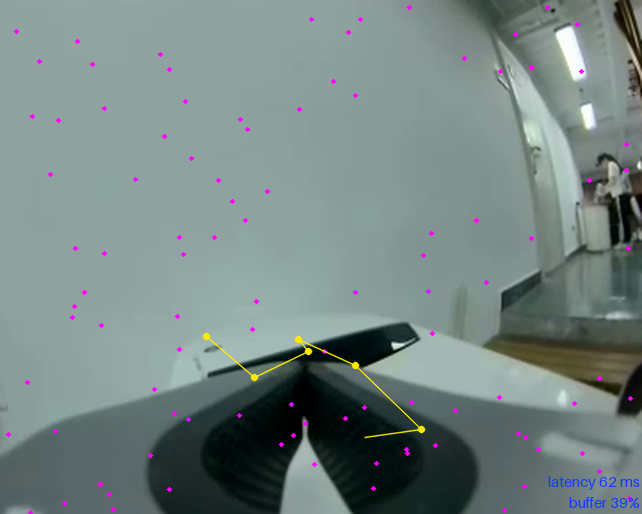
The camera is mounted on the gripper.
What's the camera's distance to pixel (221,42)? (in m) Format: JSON {"estimate_m": 0.452}
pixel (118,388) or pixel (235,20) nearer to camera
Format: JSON {"estimate": "pixel (118,388)"}
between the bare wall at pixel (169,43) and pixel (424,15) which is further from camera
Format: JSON {"estimate": "pixel (424,15)"}
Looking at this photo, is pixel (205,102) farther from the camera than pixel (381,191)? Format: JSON {"estimate": false}
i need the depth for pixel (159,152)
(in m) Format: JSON {"estimate_m": 0.394}
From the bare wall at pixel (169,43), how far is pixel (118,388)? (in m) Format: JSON {"estimate_m": 0.654}
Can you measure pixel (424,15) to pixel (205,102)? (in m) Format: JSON {"estimate_m": 1.289}
